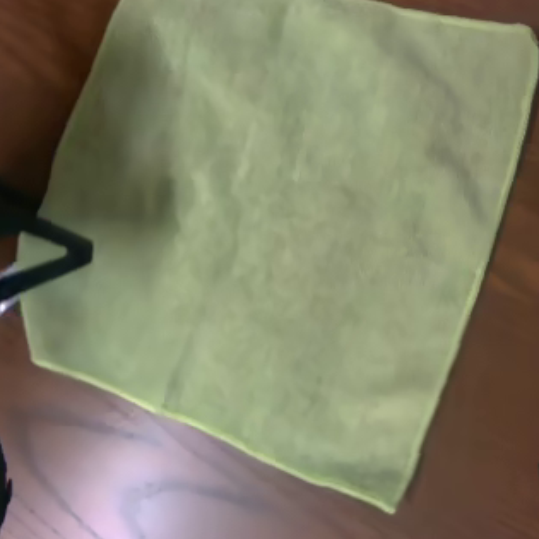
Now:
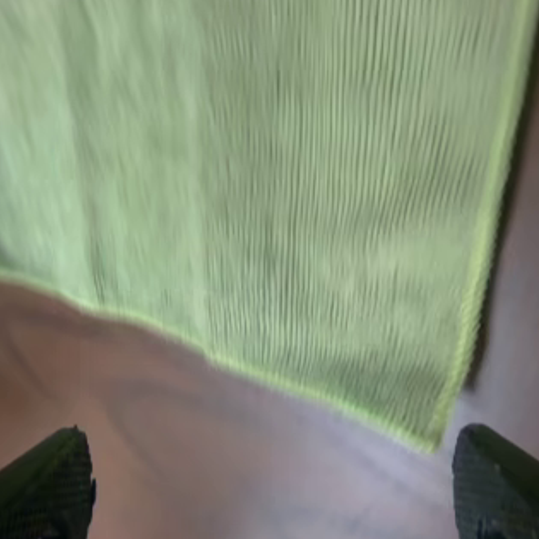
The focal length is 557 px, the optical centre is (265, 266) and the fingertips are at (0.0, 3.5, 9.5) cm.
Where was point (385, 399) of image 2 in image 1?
[368, 486]
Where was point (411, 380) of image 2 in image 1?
[383, 476]
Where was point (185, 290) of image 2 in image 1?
[242, 409]
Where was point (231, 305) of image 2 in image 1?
[279, 422]
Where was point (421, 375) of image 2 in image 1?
[389, 474]
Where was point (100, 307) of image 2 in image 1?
[158, 410]
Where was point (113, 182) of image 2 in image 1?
[211, 331]
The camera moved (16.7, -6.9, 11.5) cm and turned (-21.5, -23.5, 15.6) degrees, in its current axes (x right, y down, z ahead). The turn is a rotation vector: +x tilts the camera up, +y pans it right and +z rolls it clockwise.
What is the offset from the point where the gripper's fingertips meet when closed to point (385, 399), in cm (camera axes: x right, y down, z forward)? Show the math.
Match in image 1: (368, 486)
Lens distortion: small
Without the rotation = (368, 486) rotated by (21.5, 23.5, -15.6) degrees = (659, 212)
Shift in x = 659 − 385 = 274 px
Pixels from centre = 659 − 265 = 394 px
Depth = (focal length × move right − pixels from centre × move ahead) ÷ shift = (557 × 16.7 − 394 × 11.5) ÷ 274 = (9301.9 − 4531) ÷ 274 = 4770.9 ÷ 274 = 17.4 cm
Right of the camera = (x − centre x) × depth ÷ focal length = (385 − 265) × 17.4 ÷ 557 = 3.7 cm
Down from the camera = (y − centre y) × depth ÷ focal length = (399 − 266) × 17.4 ÷ 557 = 4.2 cm
Offset = (right, down, depth) − fingertips = (3.7, 4.2, 17.4) − (0.0, 3.5, 9.5) = (3.7, 0.7, 7.9) cm
Would the fingertips close on that exact spot? no
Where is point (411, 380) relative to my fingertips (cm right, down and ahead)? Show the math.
Match in image 1: (383, 476)
Lens distortion: small
Without the rotation = (383, 476) rotated by (21.5, 23.5, -15.6) degrees = (678, 198)
Shift in x = 678 − 411 = 267 px
Pixels from centre = 678 − 265 = 413 px
Depth = (focal length × move right − pixels from centre × move ahead) ÷ shift = (557 × 16.7 − 413 × 11.5) ÷ 267 = (9301.9 − 4749.5) ÷ 267 = 4552.4 ÷ 267 = 17.1 cm
Right of the camera = (x − centre x) × depth ÷ focal length = (411 − 265) × 17.1 ÷ 557 = 4.5 cm
Down from the camera = (y − centre y) × depth ÷ focal length = (380 − 266) × 17.1 ÷ 557 = 3.5 cm
Offset = (right, down, depth) − fingertips = (4.5, 3.5, 17.1) − (0.0, 3.5, 9.5) = (4.5, 0.0, 7.6) cm
Would the fingertips close on that exact spot? no
